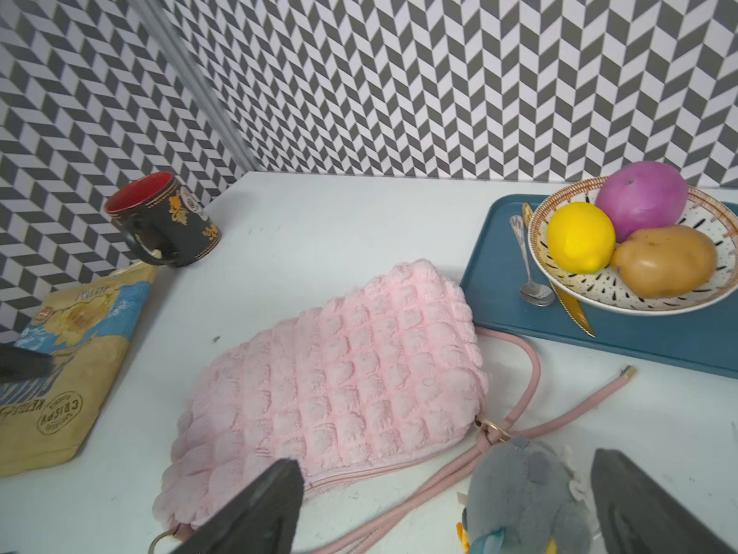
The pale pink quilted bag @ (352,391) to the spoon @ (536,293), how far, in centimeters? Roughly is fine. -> Straight line: 21 centimeters.
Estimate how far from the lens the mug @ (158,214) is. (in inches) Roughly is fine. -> 18 inches.
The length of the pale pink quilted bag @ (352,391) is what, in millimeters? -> Roughly 277 millimeters.
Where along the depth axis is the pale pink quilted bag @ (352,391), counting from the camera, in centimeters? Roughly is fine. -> Close to 26 centimeters.
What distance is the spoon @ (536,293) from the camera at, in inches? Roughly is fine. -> The depth is 13 inches.
